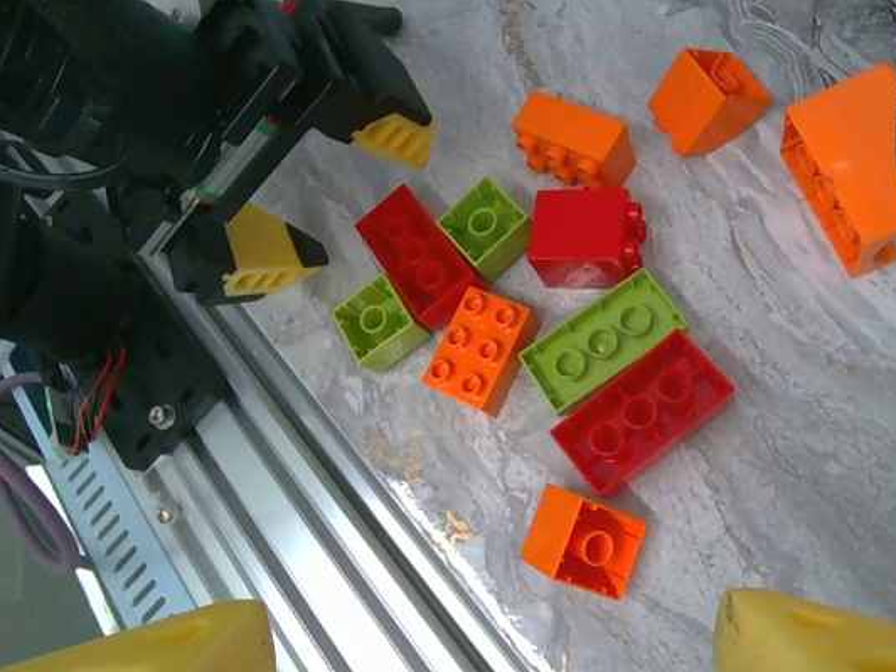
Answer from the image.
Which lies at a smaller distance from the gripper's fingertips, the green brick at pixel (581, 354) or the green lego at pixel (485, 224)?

the green brick

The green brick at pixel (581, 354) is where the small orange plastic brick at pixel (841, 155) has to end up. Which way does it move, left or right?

left

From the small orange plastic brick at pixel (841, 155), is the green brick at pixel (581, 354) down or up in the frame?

down

